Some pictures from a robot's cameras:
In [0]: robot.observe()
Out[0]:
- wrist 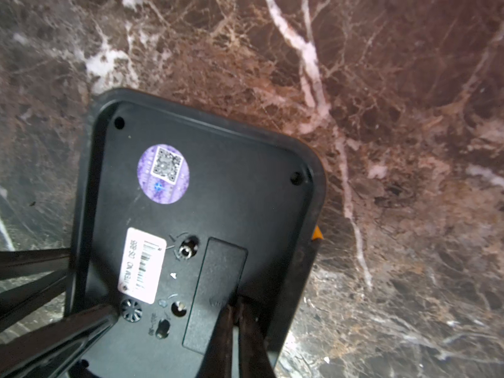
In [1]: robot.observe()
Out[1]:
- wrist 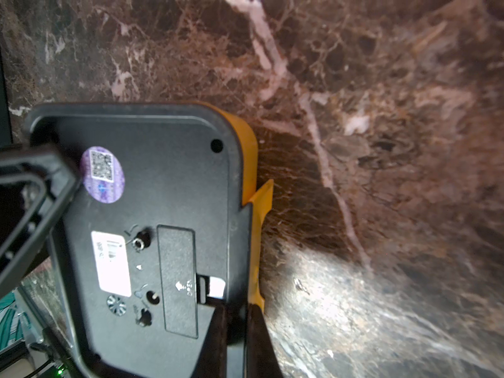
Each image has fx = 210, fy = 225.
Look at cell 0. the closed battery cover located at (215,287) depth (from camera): 0.093m
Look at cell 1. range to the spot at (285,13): 0.095m
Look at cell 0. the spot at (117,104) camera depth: 0.083m
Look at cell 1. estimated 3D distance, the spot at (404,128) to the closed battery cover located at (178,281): 0.112m
